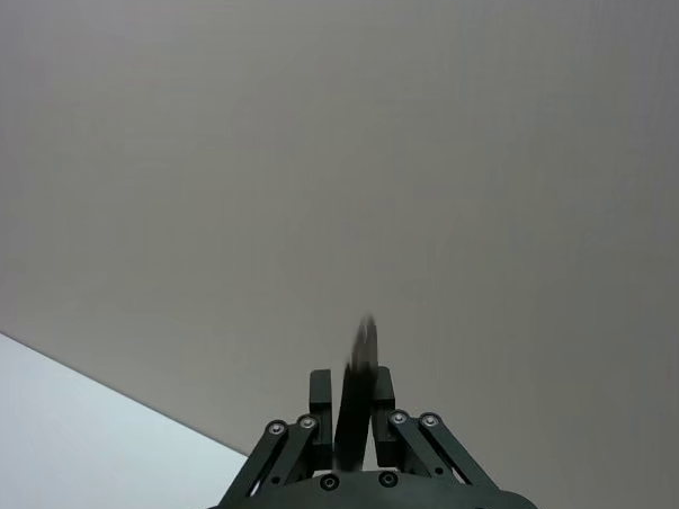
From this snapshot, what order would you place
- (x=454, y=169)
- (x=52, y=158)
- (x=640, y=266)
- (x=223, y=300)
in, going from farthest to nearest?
(x=52, y=158), (x=223, y=300), (x=454, y=169), (x=640, y=266)

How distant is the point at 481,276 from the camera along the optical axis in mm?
276

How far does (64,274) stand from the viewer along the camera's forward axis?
53.0 cm

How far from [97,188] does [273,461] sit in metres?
0.42

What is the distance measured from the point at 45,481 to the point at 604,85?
0.52 meters

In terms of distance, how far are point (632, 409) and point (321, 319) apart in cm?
21.1

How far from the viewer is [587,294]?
0.813 ft

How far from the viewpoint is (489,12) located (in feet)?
0.78

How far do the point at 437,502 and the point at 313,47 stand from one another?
11.07 inches

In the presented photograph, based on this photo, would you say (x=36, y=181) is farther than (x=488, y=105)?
Yes

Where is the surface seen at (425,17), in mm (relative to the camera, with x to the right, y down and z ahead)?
(50, -138, 255)

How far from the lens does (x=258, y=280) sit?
37.5 centimetres

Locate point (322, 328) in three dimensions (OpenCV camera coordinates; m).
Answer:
(-0.014, 0.059, 0.353)

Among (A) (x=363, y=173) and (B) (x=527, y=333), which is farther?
(A) (x=363, y=173)

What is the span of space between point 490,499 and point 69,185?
523 mm

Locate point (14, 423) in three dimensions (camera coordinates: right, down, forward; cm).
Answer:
(-34.1, 17.8, 46.0)

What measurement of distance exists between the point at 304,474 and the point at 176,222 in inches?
12.88

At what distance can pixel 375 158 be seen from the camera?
0.962 ft

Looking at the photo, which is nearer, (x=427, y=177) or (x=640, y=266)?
(x=640, y=266)

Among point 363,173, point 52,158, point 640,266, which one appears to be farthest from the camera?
point 52,158

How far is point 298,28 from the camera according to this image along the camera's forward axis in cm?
29.8

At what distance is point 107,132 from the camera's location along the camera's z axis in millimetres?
427

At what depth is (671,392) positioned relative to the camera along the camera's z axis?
0.783 feet
